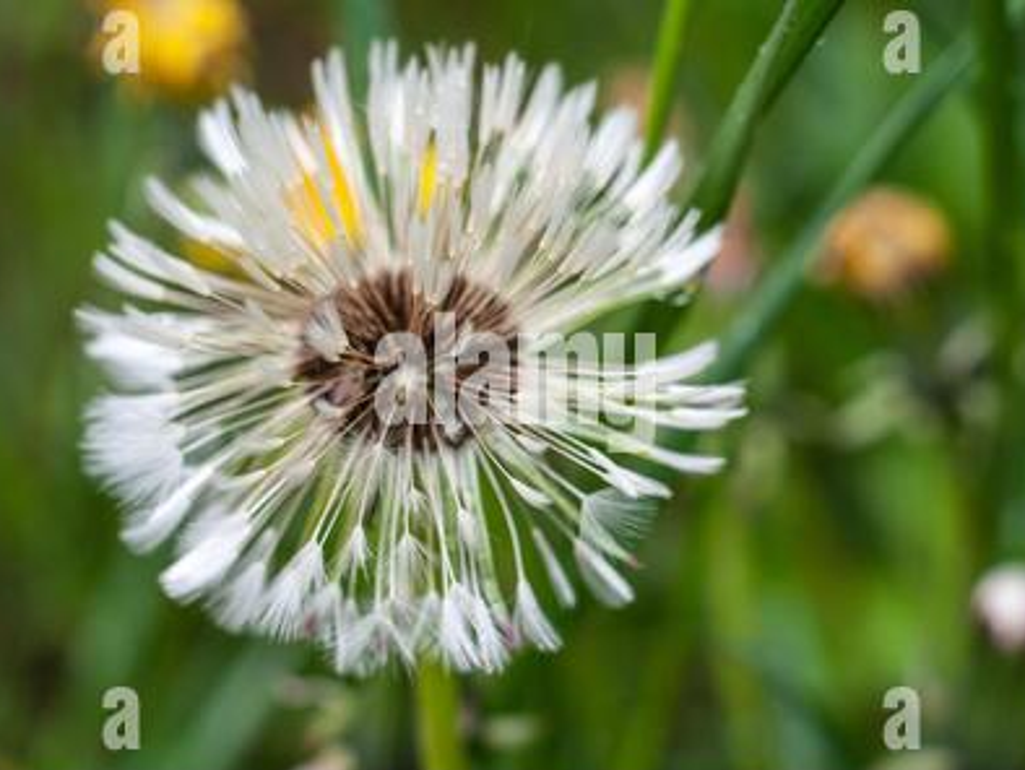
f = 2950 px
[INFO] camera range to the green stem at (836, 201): 8.7in.
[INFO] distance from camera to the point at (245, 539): 7.8in.
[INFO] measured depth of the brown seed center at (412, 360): 7.9in.
